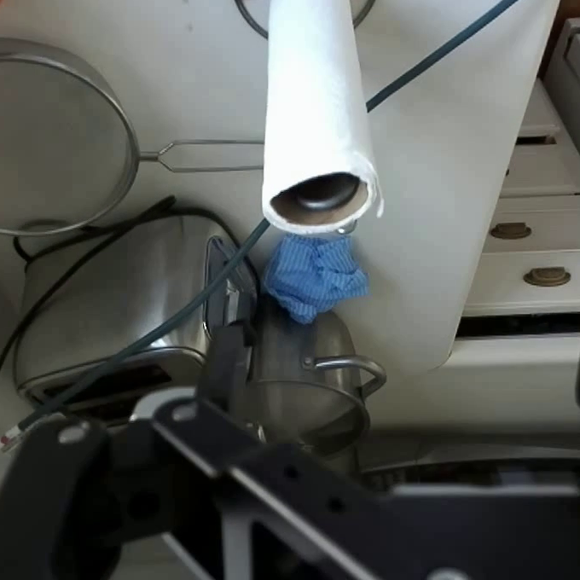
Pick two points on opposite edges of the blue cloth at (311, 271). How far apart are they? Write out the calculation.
Real size: about 10.8 cm
Edge pixels: (269, 293), (350, 252)
Size in pixels = sqrt((350 - 269)^2 + (293 - 252)^2) = 91 px
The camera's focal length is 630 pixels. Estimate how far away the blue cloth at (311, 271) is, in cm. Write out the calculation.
Depth = focal length * real size / size in pixels = 630 * 10.8 / 91 = 74.8 cm
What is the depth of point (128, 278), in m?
0.638
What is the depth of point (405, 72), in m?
0.539
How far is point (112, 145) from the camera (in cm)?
59.5
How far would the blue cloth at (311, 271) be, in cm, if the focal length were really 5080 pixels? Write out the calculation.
Depth = focal length * real size / size in pixels = 5080 * 10.8 / 91 = 602.9 cm
